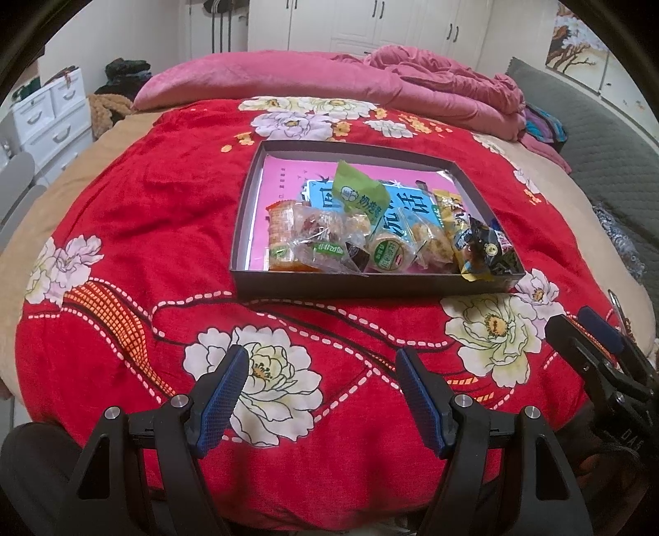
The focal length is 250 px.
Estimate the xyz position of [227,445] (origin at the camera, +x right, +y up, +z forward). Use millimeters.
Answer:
(-63, -105, 131)

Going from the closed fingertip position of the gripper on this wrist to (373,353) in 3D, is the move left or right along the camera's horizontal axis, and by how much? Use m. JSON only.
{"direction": "right", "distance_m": 0.038}

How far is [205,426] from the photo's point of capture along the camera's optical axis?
0.210 feet

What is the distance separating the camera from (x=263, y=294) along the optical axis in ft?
0.663

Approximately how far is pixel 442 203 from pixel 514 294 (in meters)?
0.137

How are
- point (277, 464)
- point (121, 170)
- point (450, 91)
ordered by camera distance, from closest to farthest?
1. point (277, 464)
2. point (121, 170)
3. point (450, 91)

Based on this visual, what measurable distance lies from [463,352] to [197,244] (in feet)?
0.884

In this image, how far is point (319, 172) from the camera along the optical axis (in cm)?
31.6

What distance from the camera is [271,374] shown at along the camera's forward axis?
0.167 meters

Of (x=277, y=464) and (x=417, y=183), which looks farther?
(x=417, y=183)

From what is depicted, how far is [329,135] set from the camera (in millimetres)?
379

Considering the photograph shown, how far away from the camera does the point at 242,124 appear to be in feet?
1.268

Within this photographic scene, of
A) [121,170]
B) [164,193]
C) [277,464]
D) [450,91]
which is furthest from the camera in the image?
[450,91]

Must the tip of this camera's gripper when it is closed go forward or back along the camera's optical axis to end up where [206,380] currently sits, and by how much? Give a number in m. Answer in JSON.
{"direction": "back", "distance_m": 0.047}

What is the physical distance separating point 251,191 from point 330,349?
18.9 cm

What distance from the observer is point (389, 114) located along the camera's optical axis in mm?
464

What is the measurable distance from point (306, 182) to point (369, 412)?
0.265m

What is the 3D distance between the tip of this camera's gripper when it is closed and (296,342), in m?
0.063

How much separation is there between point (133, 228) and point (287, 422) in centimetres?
27.1

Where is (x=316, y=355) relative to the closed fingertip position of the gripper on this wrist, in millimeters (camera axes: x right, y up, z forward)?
(-6, -19, 53)

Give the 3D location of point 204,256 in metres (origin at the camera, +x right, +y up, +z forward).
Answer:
(-0.112, 0.024, 0.216)

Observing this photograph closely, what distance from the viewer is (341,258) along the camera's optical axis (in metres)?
0.180

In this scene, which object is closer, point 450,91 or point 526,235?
point 526,235

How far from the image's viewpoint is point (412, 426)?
15.8 centimetres

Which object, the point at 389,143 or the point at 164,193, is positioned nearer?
the point at 164,193

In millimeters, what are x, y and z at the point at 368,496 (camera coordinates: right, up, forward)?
(30, -145, 126)

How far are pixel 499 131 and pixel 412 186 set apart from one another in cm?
83.9
